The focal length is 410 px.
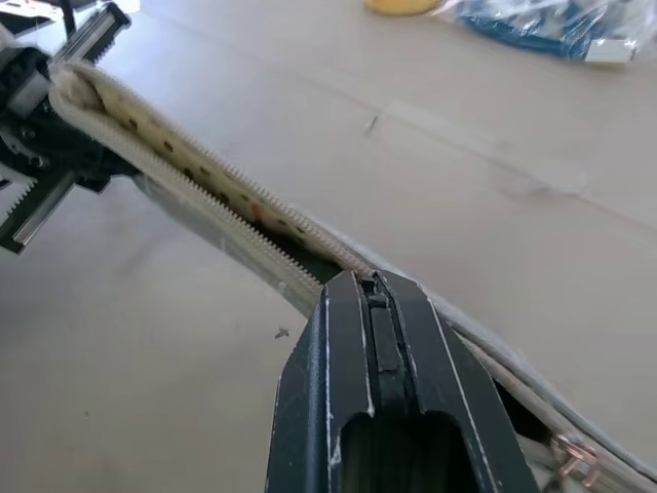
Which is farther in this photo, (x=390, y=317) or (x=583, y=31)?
(x=583, y=31)

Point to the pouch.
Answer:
(186, 196)

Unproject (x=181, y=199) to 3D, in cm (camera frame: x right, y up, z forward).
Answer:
(-4.0, 1.3, 11.4)

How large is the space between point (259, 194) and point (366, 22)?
450mm

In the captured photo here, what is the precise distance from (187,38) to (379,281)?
0.510m

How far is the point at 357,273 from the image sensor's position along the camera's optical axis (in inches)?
3.84

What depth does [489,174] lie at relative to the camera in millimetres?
302

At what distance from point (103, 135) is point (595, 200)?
30.0 centimetres

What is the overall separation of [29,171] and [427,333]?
0.211 metres

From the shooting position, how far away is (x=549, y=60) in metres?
0.393

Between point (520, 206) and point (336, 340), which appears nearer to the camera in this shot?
point (336, 340)

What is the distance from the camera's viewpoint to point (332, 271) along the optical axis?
0.339ft

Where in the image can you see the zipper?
(577, 458)

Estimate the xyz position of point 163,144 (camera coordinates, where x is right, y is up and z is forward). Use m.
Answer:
(-0.046, 0.030, 0.117)

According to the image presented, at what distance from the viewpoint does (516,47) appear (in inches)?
16.24

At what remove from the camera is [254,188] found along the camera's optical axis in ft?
0.365

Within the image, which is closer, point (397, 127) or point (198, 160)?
point (198, 160)

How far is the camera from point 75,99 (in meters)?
0.115

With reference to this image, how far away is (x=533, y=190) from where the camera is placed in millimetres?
288
